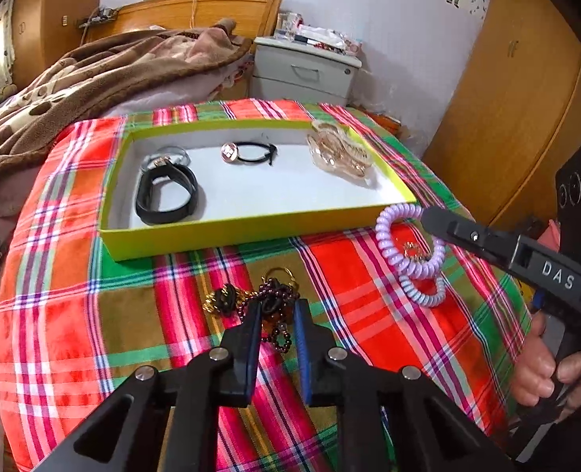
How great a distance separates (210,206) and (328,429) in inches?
7.39

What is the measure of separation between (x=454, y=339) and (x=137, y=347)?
0.812 feet

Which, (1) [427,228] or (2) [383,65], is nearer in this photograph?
(1) [427,228]

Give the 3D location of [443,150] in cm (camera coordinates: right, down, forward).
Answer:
(85.7, -48.0, 110.4)

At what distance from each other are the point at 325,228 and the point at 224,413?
0.513 feet

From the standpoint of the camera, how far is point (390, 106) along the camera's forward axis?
1149 millimetres

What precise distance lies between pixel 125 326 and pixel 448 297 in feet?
0.881

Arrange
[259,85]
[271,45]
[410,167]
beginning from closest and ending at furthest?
[410,167]
[271,45]
[259,85]

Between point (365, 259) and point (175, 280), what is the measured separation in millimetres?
150

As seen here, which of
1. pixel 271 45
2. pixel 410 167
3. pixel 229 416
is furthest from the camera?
pixel 271 45

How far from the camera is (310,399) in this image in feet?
0.207

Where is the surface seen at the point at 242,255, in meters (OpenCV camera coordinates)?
(-0.035, 0.014, 0.174)

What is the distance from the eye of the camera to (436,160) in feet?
3.825

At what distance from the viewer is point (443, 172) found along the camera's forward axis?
1092 mm

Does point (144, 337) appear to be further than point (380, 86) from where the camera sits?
No

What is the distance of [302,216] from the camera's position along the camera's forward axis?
175mm

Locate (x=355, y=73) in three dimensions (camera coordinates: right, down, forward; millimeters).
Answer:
(249, -600, 735)

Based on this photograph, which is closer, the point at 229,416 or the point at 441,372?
the point at 229,416

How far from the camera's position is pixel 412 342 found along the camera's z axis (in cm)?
15.8

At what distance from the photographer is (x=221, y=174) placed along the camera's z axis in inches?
8.93

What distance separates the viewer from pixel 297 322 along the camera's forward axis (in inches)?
3.98

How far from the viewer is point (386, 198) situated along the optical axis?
0.859ft

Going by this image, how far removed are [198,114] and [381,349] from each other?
1.167 ft
